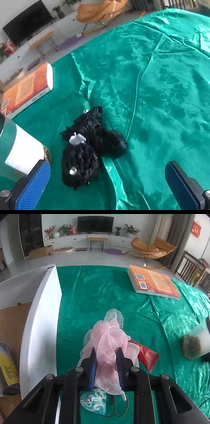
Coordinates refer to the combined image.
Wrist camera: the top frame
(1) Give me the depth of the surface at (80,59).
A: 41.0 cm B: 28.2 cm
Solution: A
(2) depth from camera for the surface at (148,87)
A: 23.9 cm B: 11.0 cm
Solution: A
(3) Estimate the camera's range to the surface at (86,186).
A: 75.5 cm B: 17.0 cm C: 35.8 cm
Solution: B
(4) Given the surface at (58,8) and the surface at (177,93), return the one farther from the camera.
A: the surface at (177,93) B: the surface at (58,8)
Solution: B
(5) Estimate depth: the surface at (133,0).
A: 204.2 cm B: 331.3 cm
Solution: A
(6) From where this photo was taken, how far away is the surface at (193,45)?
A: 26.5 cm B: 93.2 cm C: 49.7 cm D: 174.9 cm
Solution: A
